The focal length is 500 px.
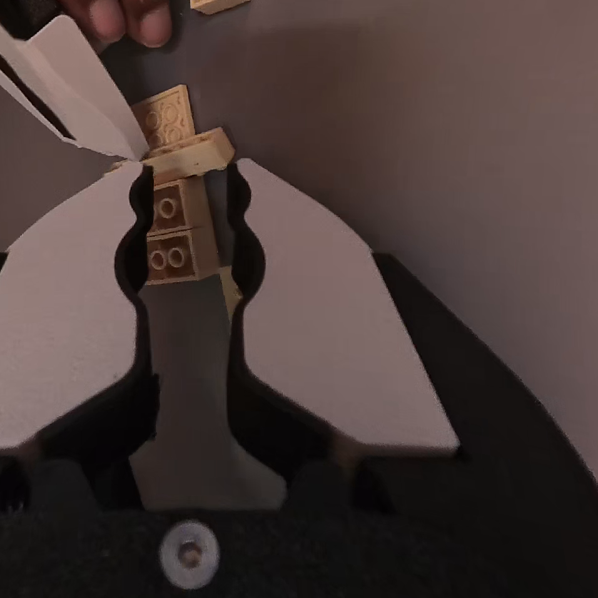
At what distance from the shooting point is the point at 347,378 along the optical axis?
0.256ft

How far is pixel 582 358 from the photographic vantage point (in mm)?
133

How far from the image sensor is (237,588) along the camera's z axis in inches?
2.10

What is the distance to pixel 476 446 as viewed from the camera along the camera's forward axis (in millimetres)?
74

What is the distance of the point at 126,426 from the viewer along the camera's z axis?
74mm

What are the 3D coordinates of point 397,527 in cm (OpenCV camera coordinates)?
(0.9, 2.2, 6.1)

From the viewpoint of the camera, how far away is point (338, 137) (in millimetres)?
142

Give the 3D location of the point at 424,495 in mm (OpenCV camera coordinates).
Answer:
(13, 21, 68)

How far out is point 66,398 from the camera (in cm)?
6.7

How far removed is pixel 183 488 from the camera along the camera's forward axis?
7.92 inches

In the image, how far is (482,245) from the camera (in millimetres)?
135
